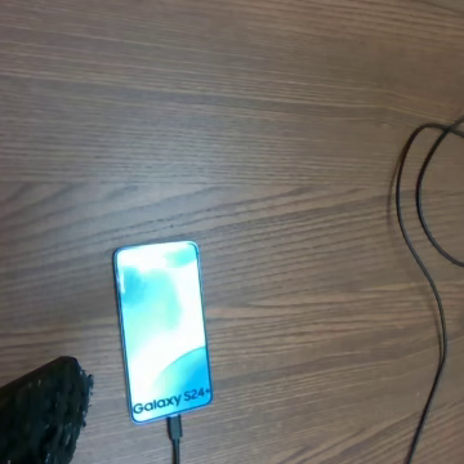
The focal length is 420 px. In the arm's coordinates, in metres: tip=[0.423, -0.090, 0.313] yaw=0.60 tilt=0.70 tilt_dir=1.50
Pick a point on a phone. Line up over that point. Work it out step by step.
Phone: at (155, 268)
Going straight down, the gripper lands at: (123, 292)
Gap right in the image ≈ 0.025 m
Gap up in the image ≈ 0.021 m
Image right, in the arm's axes = (cos(yaw), sin(yaw)) = (cos(0.60), sin(0.60)) = (0.825, 0.565)
Image up, in the arm's axes = (-sin(yaw), cos(yaw)) = (-0.565, 0.825)
Move = gap right · image right + gap up · image up = 0.025 · (0.825, 0.565) + 0.021 · (-0.565, 0.825) = (0.009, 0.031) m
Goal = tip + move = (0.423, -0.090) + (0.009, 0.031) = (0.432, -0.059) m
Length of the move = √(0.009² + 0.031²) = 0.032 m
Already lined up (within 0.02 m)? 0.032 ≥ 0.02, so no
